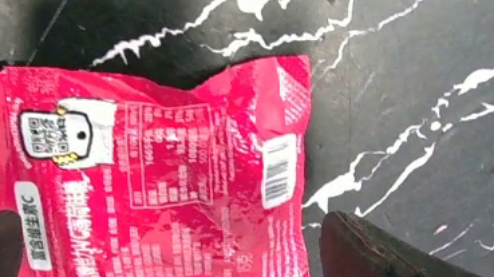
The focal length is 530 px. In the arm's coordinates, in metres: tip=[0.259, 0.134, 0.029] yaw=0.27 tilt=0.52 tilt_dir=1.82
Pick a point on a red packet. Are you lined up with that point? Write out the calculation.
Red packet: at (155, 196)
Where the gripper would land: (171, 220)
Error right in the picture ≈ -0.004 m
Error up in the picture ≈ 0.009 m
Picture right, in the arm's axes = (cos(yaw), sin(yaw)) = (cos(0.27), sin(0.27)) = (0.964, 0.267)
Picture up, in the arm's axes = (-sin(yaw), cos(yaw)) = (-0.267, 0.964)
Move = error right × picture right + error up × picture up = -0.004 × (0.964, 0.267) + 0.009 × (-0.267, 0.964) = (-0.006, 0.008) m
Goal = tip + move = (0.259, 0.134) + (-0.006, 0.008) = (0.253, 0.142) m
Length of the move = √((-0.006)² + 0.008²) = 0.010 m
Lined up (within 0.02 m)? 0.010 < 0.02, so yes
